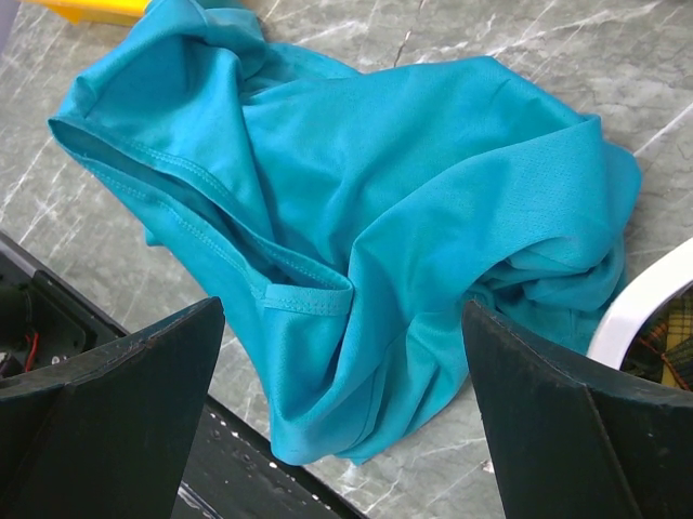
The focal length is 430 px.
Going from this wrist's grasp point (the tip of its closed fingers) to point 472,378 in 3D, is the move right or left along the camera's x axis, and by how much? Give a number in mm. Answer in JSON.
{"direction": "right", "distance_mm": 43}

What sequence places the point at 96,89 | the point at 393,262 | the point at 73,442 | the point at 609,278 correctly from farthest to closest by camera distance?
the point at 96,89, the point at 393,262, the point at 609,278, the point at 73,442

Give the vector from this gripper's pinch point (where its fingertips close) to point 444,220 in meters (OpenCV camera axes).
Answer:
(0.052, -0.038, 0.071)

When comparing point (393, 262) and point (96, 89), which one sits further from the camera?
point (96, 89)

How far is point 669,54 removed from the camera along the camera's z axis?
240mm

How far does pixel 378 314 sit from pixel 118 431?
6.71 inches

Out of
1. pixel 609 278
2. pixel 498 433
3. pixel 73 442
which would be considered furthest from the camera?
pixel 609 278

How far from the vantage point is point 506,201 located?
19.6 cm

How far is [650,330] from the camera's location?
0.190m

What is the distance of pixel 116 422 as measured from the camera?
3.36 inches

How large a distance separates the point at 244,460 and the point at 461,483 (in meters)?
0.158

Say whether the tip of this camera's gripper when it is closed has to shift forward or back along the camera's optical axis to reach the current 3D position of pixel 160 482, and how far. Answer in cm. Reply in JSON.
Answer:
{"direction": "back", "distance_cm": 4.5}

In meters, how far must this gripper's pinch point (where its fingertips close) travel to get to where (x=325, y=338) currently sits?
0.084

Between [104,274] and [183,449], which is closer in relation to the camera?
[183,449]

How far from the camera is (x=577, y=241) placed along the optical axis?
7.19 inches

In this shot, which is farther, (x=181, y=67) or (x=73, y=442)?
(x=181, y=67)

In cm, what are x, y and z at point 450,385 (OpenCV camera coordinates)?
(5.5, 7.3, 24.2)

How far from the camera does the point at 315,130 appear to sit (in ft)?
0.847

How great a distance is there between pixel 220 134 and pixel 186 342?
19.0 centimetres

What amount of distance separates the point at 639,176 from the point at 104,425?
0.811ft

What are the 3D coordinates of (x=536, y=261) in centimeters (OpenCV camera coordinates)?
(8.3, 0.2, 19.5)

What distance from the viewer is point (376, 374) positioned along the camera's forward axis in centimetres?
25.6

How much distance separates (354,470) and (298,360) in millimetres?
111

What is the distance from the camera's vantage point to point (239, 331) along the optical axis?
28.9 centimetres

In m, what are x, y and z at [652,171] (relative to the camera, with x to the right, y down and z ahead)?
(0.167, -0.048, 0.237)

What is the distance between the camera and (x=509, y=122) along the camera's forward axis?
222 millimetres

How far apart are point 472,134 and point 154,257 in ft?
0.947
